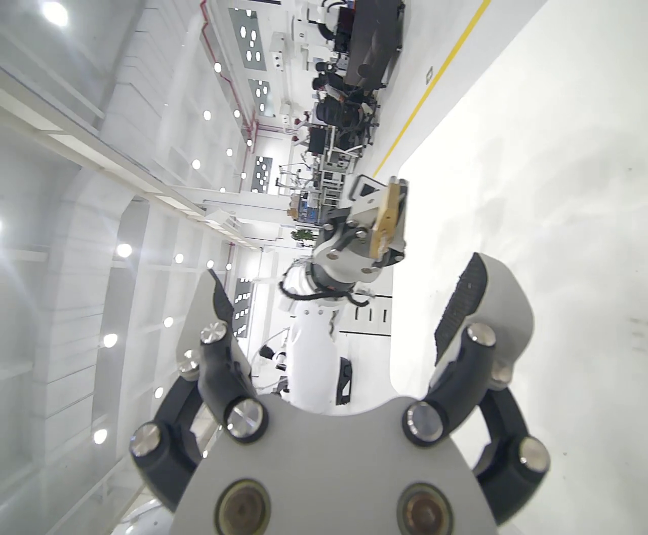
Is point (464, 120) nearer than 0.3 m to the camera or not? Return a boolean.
false
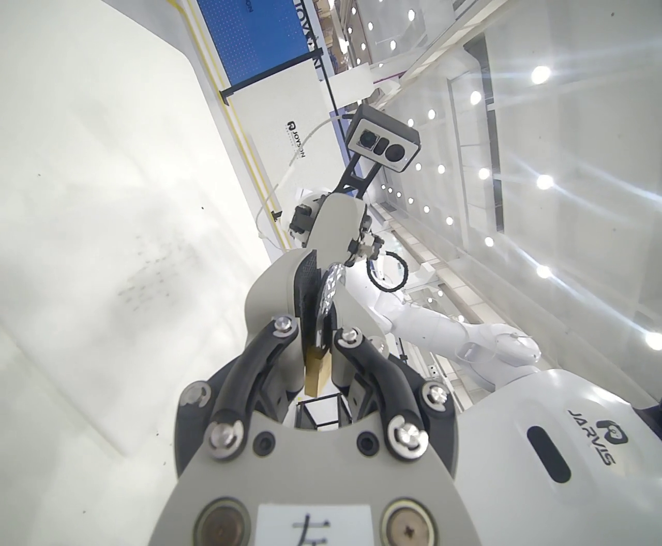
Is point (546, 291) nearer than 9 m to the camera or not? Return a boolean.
true
